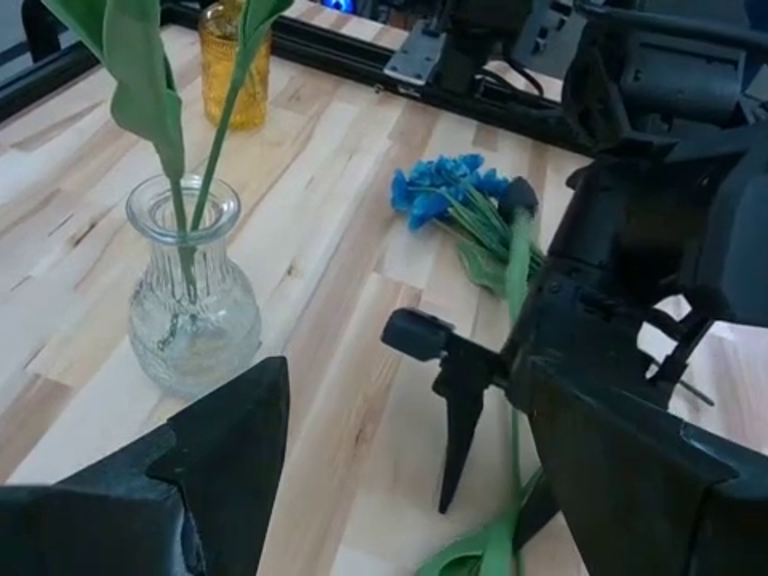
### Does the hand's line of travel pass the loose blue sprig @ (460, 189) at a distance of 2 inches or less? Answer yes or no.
no

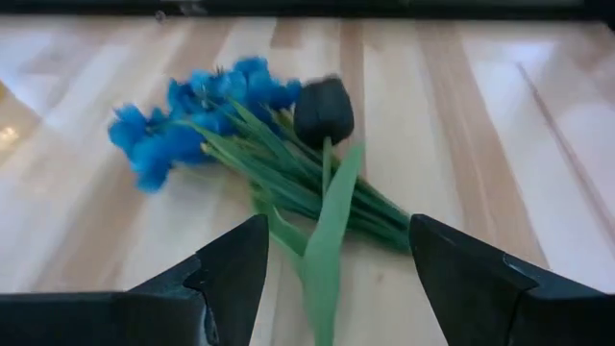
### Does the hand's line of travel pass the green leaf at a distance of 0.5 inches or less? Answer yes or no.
no

